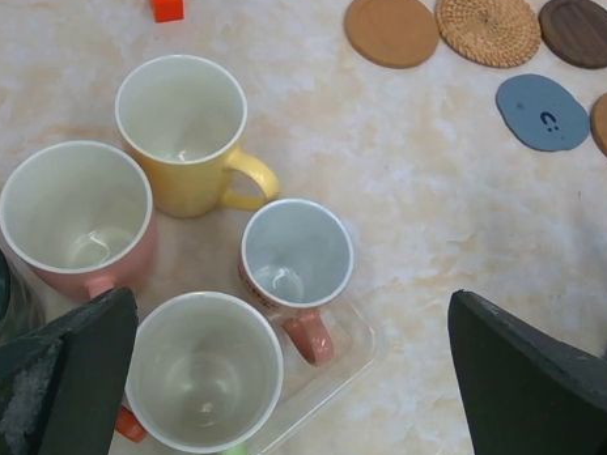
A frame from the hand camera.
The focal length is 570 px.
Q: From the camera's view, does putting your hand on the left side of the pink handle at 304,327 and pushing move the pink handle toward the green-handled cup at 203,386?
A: no
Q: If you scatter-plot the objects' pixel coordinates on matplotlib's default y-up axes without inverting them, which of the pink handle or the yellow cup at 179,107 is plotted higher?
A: the pink handle
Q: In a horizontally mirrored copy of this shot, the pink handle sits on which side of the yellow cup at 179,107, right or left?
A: left
